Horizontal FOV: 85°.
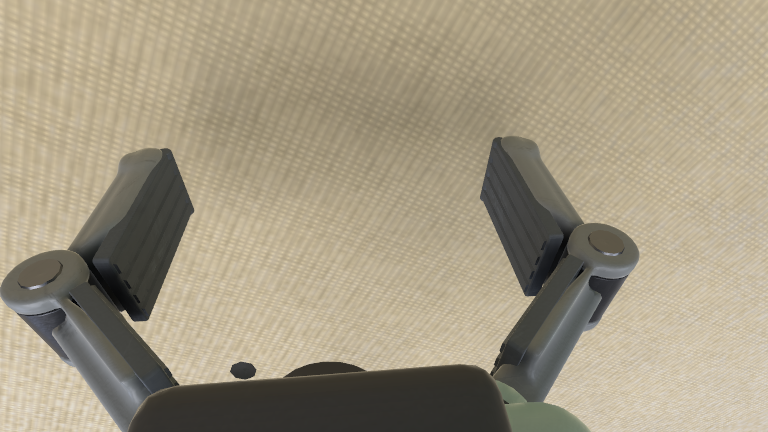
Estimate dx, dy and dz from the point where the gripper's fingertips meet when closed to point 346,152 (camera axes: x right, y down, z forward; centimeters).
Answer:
(-0.1, -1.2, 3.7)

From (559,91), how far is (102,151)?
18.0 cm

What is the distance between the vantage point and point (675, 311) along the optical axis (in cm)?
25.8

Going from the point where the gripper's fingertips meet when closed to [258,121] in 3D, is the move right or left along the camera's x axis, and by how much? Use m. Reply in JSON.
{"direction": "left", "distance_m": 0.034}

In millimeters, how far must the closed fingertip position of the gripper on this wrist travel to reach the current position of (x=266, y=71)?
49

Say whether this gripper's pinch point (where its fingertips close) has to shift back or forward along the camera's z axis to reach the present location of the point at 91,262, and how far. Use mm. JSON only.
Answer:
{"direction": "back", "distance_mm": 39}

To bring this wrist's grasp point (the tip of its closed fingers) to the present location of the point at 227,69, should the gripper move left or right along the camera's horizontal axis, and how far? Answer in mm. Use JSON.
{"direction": "left", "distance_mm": 41}

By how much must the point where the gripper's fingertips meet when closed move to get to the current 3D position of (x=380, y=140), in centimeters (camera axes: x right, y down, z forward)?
(1.3, -1.7, 3.5)

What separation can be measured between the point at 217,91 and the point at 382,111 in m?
0.061

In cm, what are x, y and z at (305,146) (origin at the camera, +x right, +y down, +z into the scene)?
(-3.2, -2.8, 16.8)

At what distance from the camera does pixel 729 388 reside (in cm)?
32.3

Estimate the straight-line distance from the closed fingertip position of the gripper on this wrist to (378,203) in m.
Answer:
0.055

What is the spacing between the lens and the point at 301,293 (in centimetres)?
21.7

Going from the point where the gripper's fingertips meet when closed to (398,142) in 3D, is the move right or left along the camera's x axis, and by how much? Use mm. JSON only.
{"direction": "right", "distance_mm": 20}

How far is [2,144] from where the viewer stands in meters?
0.156

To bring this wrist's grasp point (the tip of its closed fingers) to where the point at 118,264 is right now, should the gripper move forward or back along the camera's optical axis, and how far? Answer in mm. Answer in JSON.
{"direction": "back", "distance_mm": 42}

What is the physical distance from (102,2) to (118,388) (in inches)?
4.76

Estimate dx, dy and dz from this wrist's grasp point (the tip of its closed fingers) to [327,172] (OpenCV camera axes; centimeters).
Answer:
(-0.9, -0.4, 4.1)

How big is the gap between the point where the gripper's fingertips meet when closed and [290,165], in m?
0.045

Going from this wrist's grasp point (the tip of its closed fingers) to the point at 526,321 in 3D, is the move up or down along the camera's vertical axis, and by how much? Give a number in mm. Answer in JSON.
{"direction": "down", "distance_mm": 34}
